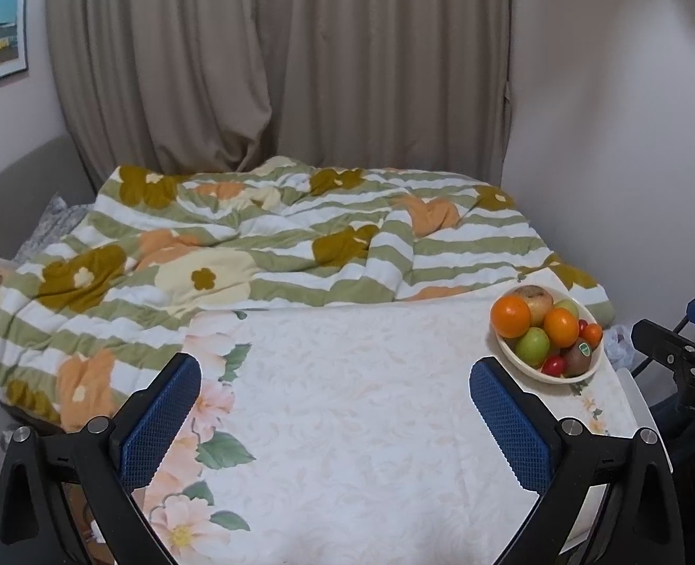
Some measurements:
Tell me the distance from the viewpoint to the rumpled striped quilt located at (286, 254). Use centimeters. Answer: approx. 86 centimeters
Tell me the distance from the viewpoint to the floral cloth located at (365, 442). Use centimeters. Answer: approx. 33 centimeters
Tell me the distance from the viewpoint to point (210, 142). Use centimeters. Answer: approx. 123 centimeters
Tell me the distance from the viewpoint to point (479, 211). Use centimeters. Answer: approx. 109 centimeters
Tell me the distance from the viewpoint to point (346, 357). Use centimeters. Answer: approx. 42 centimeters
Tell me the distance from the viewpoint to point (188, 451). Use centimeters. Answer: approx. 30 centimeters
